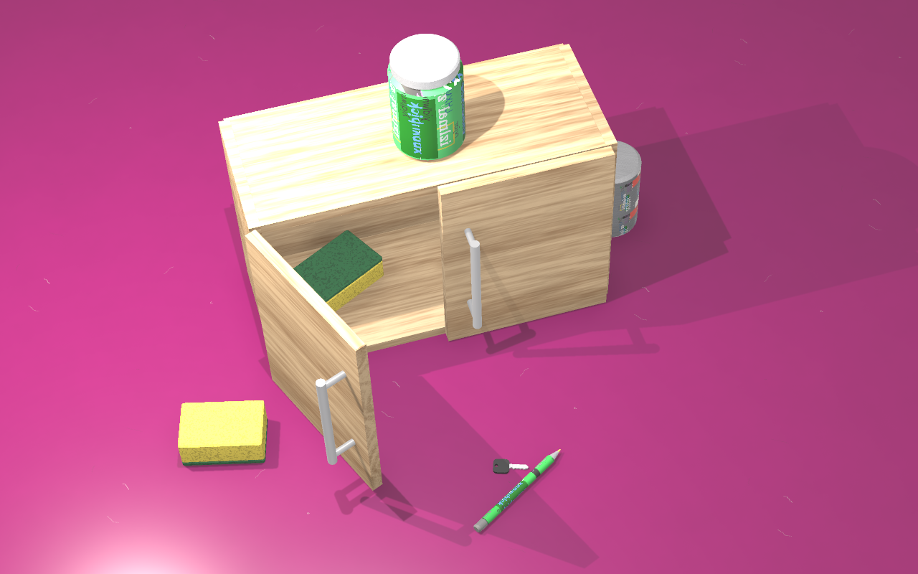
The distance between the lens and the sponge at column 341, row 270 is 2.1 m.
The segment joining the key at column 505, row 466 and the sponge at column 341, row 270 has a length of 0.3 m.
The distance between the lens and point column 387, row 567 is 1.9 m.
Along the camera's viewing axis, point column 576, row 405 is 2.0 m out.
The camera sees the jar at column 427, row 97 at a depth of 1.8 m.
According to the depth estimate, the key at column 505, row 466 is 2.0 m from the camera.
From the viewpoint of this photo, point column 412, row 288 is 2.1 m away.
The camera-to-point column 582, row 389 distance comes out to 2.0 m.
